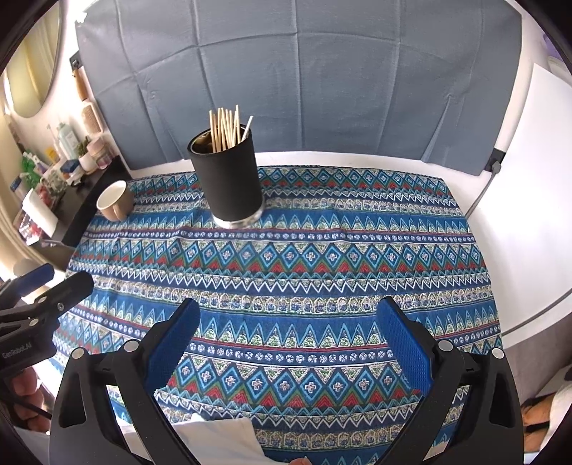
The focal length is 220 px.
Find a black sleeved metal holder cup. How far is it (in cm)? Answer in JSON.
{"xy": [227, 175], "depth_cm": 32.4}
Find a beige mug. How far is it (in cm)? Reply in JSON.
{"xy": [116, 200], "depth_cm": 39.9}
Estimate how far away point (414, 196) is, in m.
0.440
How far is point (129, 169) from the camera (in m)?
0.599
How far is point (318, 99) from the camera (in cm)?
41.3
